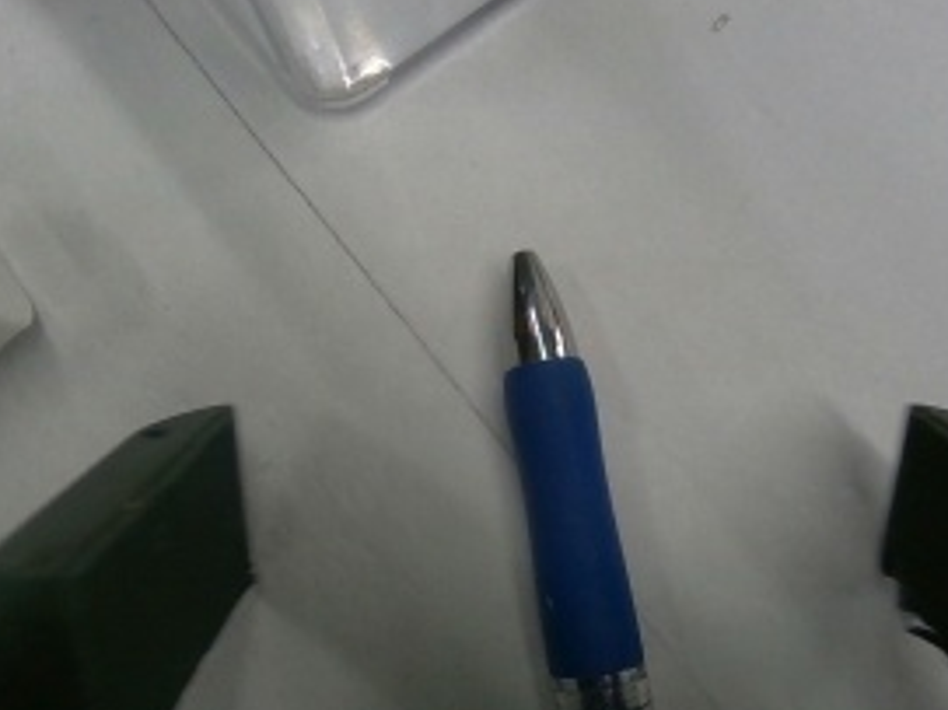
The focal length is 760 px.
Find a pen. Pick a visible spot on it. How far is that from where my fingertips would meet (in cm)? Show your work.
Where the fingertips would meet: at (555, 442), depth ~ 11.2 cm
Pen: at (585, 610), depth ~ 9.1 cm
Ahead = object depth - fingertip depth = 9.1 - 11.2 = -2.1 cm
Right of the fingertips ~ 0.2 cm
Down from the fingertips ~ 1.9 cm
Straight-line distance = sqrt(ahead**2 + right**2 + down**2) = sqrt((-2.1)**2 + 0.2**2 + 1.9**2) = 2.8 cm
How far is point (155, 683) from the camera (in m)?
0.068
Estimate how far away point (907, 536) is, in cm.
8.5
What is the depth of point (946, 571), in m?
0.079
